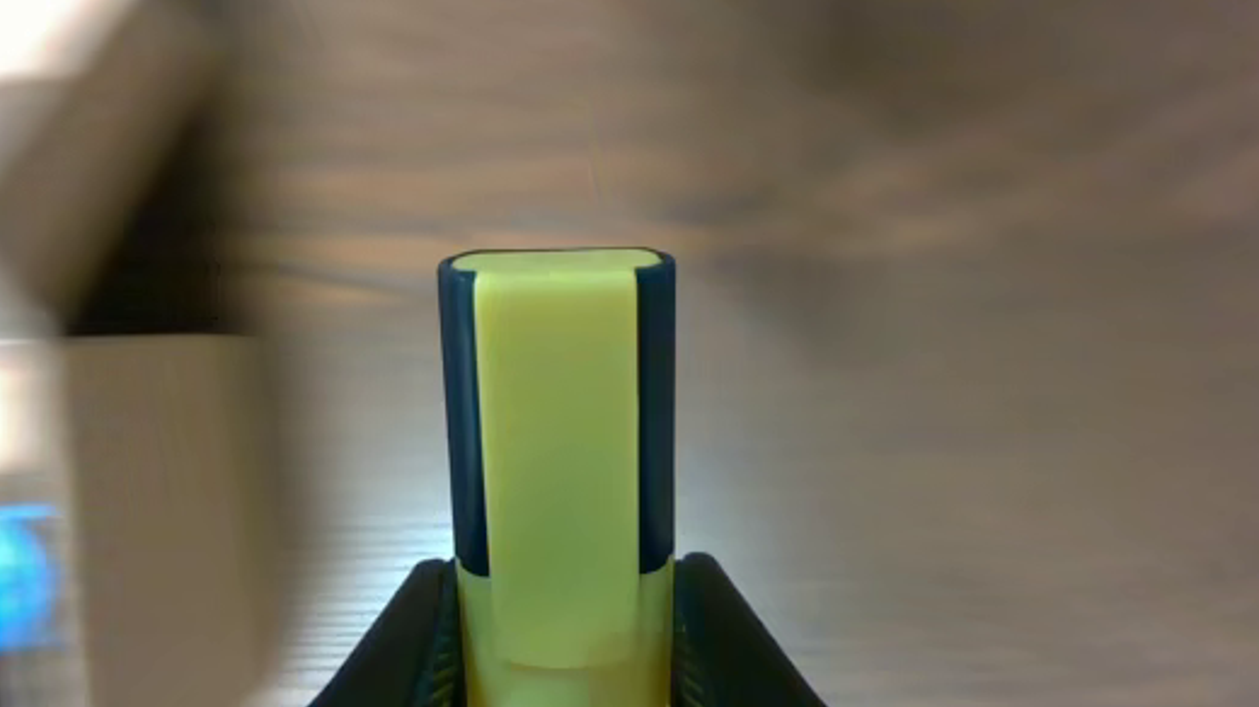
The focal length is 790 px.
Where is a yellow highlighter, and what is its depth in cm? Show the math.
Position in the image: (558, 315)
Endpoints: (453, 508), (671, 508)
Apparent size = 671 - 453 = 218 px
Actual size ≈ 2.2 cm
Depth = focal length · actual size / apparent size = 790 · 2.2 / 218 = 8.0 cm
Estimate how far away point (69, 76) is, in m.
0.244
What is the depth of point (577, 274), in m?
0.074
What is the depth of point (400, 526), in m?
0.290
